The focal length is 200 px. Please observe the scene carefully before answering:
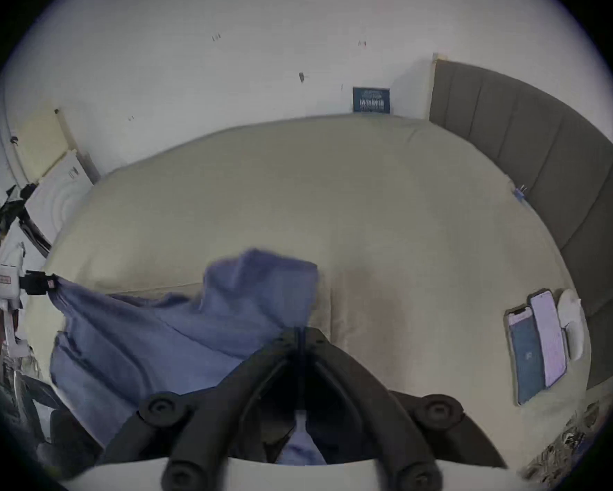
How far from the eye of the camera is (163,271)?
289mm

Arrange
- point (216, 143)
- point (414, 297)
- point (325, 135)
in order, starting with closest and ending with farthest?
point (414, 297), point (325, 135), point (216, 143)

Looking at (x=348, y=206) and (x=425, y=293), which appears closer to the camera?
(x=425, y=293)

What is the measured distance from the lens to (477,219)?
0.27m

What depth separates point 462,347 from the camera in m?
0.17

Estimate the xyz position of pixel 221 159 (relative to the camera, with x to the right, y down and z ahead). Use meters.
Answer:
(-0.267, -0.269, 0.543)

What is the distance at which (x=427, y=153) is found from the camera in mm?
427

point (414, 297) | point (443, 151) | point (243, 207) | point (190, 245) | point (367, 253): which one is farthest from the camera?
point (443, 151)

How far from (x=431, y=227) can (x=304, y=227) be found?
0.690ft

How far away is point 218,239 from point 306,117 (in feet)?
2.34

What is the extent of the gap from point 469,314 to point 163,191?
2.441ft

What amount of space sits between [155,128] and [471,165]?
1.38 meters

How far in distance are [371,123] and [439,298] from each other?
670 millimetres

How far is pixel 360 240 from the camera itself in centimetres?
28.4

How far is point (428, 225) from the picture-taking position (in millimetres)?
283

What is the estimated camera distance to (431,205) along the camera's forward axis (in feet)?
1.01

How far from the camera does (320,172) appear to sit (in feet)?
1.35

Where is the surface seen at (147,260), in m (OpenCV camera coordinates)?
(-0.313, 0.031, 0.307)

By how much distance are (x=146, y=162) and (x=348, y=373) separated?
47.41 inches

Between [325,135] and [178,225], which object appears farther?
[325,135]

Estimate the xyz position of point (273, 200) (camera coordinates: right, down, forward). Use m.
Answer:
(-0.063, -0.086, 0.368)

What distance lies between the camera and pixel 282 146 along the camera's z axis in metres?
0.53

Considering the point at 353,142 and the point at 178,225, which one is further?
the point at 353,142
